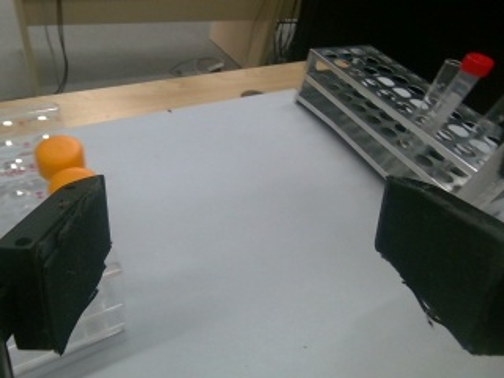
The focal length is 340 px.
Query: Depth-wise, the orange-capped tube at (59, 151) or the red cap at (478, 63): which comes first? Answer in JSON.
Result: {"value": "orange-capped tube"}
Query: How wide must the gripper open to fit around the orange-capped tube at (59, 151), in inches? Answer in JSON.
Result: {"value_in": 0.8}
